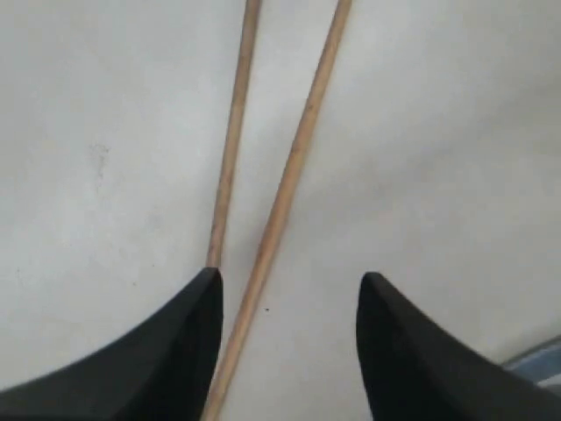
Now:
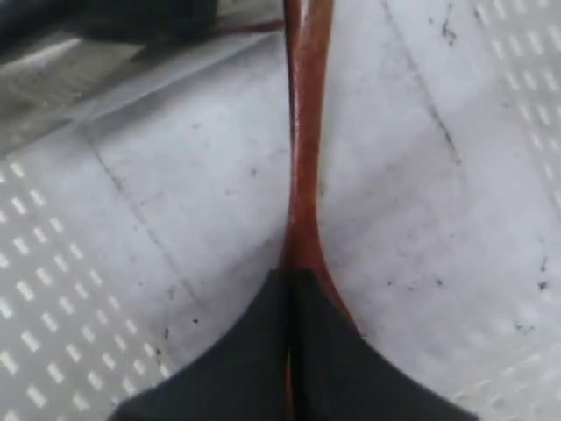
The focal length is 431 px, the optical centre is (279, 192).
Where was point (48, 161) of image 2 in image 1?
out of view
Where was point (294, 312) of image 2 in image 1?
on the gripper
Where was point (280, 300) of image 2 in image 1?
on the gripper
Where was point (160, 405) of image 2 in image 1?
on the gripper
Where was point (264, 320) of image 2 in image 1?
on the gripper
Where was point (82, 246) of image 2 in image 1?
out of view
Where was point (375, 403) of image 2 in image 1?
on the gripper
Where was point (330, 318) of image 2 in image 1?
on the gripper
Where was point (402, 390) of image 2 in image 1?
on the gripper
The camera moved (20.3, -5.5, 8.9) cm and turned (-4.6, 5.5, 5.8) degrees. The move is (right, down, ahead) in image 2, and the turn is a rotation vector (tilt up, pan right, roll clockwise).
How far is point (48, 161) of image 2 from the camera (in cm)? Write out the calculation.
Same point in image 1: out of view, so can't triangulate
Depth ≈ 12.1 cm
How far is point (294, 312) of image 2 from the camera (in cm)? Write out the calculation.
Same point in image 1: it moves with the camera, so can't triangulate
Depth ≈ 9.8 cm
